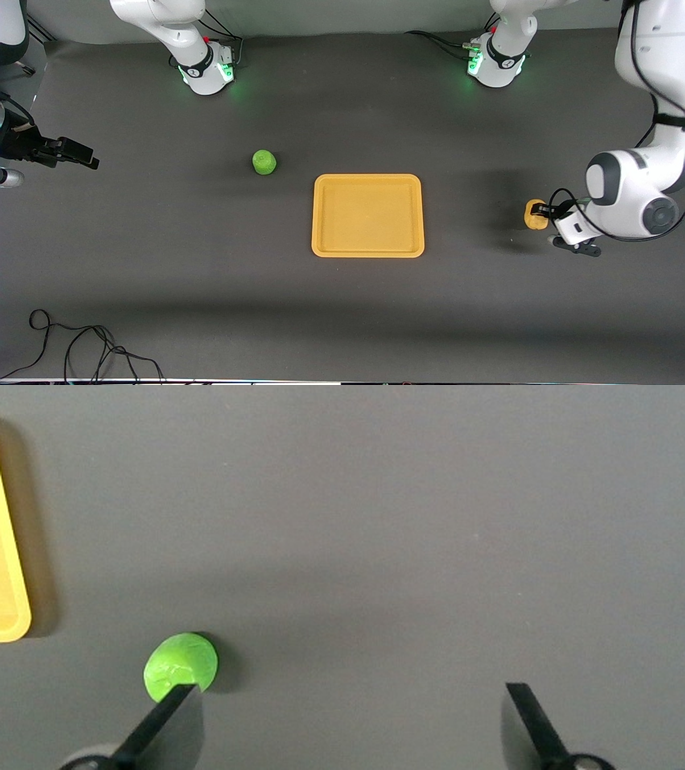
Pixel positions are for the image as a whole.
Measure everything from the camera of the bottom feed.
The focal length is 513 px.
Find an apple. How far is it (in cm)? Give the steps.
Location: (182, 666)
Endpoints: (144, 673), (216, 656)
Size in the image = sqrt((216 - 144)^2 + (673 - 656)^2) = 74 px
Physical size: about 7.9 cm
Depth = focal length * physical size / size in the image = 513 * 7.9 / 74 = 54.8 cm
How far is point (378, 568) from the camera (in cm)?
58.9
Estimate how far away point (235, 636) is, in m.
0.61
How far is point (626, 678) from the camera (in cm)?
60.6
